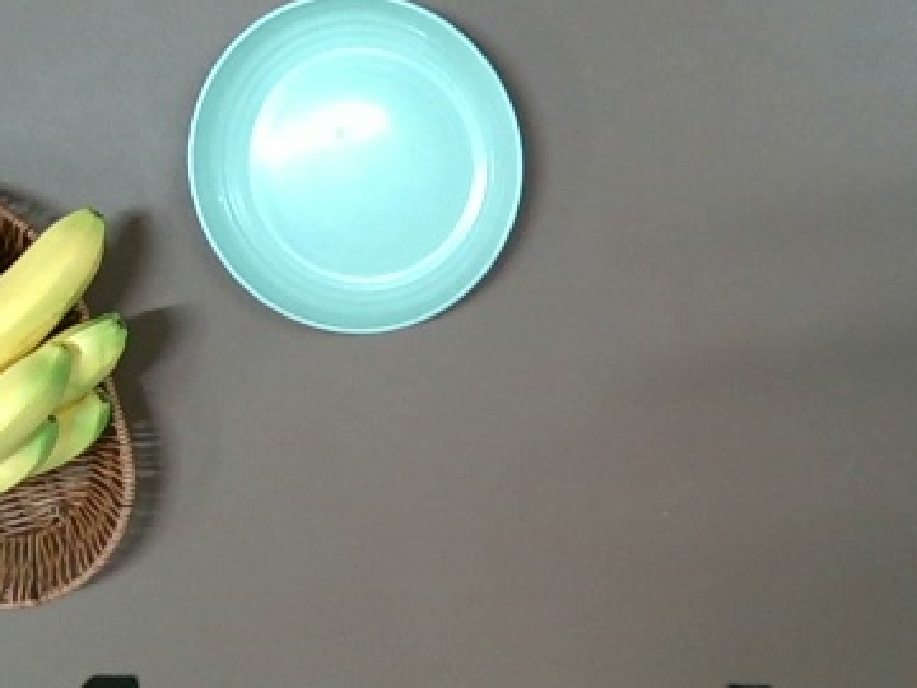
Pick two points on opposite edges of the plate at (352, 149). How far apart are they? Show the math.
Real size ≈ 19.7 cm
Opposite edges: (189, 163), (520, 163)
Apparent size = 520 − 189 = 331 px
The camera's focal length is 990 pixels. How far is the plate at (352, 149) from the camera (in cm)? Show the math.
Distance from the camera = focal length × real size ÷ apparent size = 990 × 19.7 ÷ 331 = 58.9 cm
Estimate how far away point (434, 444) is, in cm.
64.4
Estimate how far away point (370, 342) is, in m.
0.63
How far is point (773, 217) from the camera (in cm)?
60.5
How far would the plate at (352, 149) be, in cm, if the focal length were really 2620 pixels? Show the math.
Distance from the camera = focal length × real size ÷ apparent size = 2620 × 19.7 ÷ 331 = 155.9 cm
